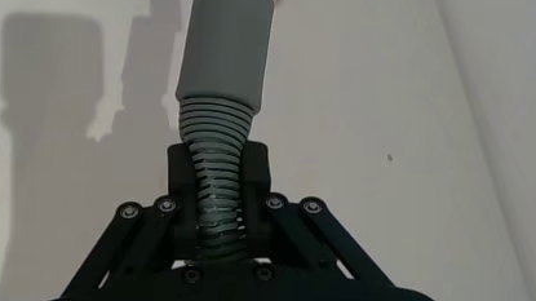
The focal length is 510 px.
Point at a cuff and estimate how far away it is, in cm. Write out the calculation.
Position in the image: (226, 41)
Edges: (187, 36), (266, 51)
Size in the image = √((266 − 187)² + (51 − 36)²) = 80 px
Physical size ≈ 2.8 cm
Distance = focal length × physical size ÷ size in the image = 510 × 2.8 ÷ 80 = 17.9 cm
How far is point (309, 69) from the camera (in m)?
0.407
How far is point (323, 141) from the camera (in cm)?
38.4
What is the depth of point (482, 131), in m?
0.516
